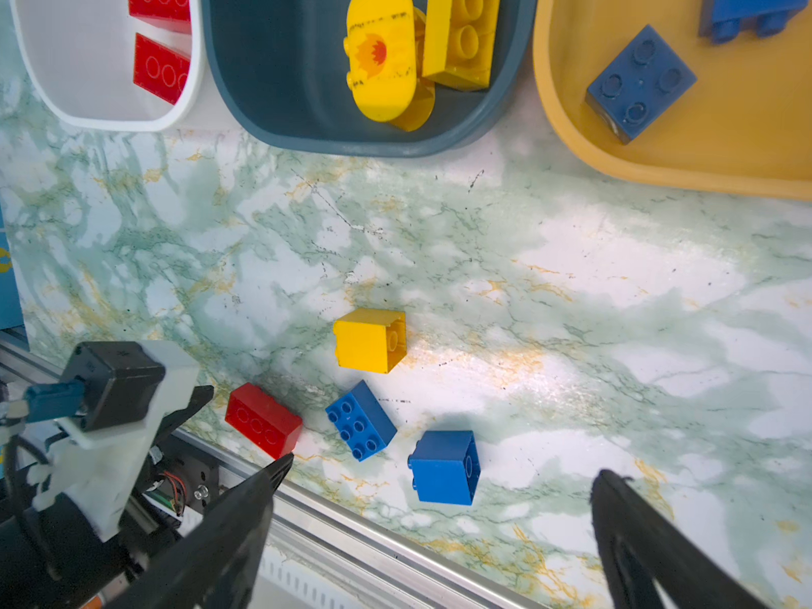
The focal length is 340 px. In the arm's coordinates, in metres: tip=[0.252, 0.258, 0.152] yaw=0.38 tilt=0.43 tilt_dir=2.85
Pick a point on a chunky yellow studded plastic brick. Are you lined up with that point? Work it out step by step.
Chunky yellow studded plastic brick: at (462, 22)
Where the gripper would land: (496, 334)
Error right in the picture ~ -0.019 m
Error up in the picture ~ 0.158 m
Picture right, in the arm's axes = (cos(yaw), sin(yaw)) = (cos(0.38), sin(0.38)) = (0.929, 0.371)
Picture up, in the arm's axes = (-sin(yaw), cos(yaw)) = (-0.371, 0.929)
Move = error right * picture right + error up * picture up = -0.019 * (0.929, 0.371) + 0.158 * (-0.371, 0.929) = (-0.076, 0.140) m
New position = tip + move = (0.252, 0.258) + (-0.076, 0.140) = (0.176, 0.398) m
Distance to move = sqrt((-0.076)**2 + 0.140**2) = 0.159 m
Lined up (within 0.02 m)? 0.159 >= 0.02, so no
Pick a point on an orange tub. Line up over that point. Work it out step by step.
Orange tub: at (780, 123)
Where the gripper would land: (496, 334)
Error right in the picture ~ 0.125 m
Error up in the picture ~ 0.111 m
Picture right, in the arm's axes = (cos(yaw), sin(yaw)) = (cos(0.38), sin(0.38)) = (0.929, 0.371)
Picture up, in the arm's axes = (-sin(yaw), cos(yaw)) = (-0.371, 0.929)
Move = error right * picture right + error up * picture up = 0.125 * (0.929, 0.371) + 0.111 * (-0.371, 0.929) = (0.075, 0.149) m
New position = tip + move = (0.252, 0.258) + (0.075, 0.149) = (0.327, 0.407) m
Distance to move = sqrt(0.075**2 + 0.149**2) = 0.167 m
Lined up before the move (within 0.02 m)? 0.167 >= 0.02, so no
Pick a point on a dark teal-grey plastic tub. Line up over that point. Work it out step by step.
Dark teal-grey plastic tub: at (279, 62)
Where the gripper would land: (496, 334)
Error right in the picture ~ -0.134 m
Error up in the picture ~ 0.159 m
Picture right, in the arm's axes = (cos(yaw), sin(yaw)) = (cos(0.38), sin(0.38)) = (0.929, 0.371)
Picture up, in the arm's axes = (-sin(yaw), cos(yaw)) = (-0.371, 0.929)
Move = error right * picture right + error up * picture up = -0.134 * (0.929, 0.371) + 0.159 * (-0.371, 0.929) = (-0.183, 0.098) m
New position = tip + move = (0.252, 0.258) + (-0.183, 0.098) = (0.069, 0.356) m
Distance to move = sqrt((-0.183)**2 + 0.098**2) = 0.208 m
Lined up before the move (within 0.02 m)? 0.208 >= 0.02, so no
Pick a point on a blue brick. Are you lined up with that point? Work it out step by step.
Blue brick: at (644, 81)
Where the gripper would land: (496, 334)
Error right in the picture ~ 0.064 m
Error up in the picture ~ 0.127 m
Picture right, in the arm's axes = (cos(yaw), sin(yaw)) = (cos(0.38), sin(0.38)) = (0.929, 0.371)
Picture up, in the arm's axes = (-sin(yaw), cos(yaw)) = (-0.371, 0.929)
Move = error right * picture right + error up * picture up = 0.064 * (0.929, 0.371) + 0.127 * (-0.371, 0.929) = (0.012, 0.142) m
New position = tip + move = (0.252, 0.258) + (0.012, 0.142) = (0.264, 0.400) m
Distance to move = sqrt(0.012**2 + 0.142**2) = 0.143 m
Lined up (within 0.02 m)? 0.143 >= 0.02, so no
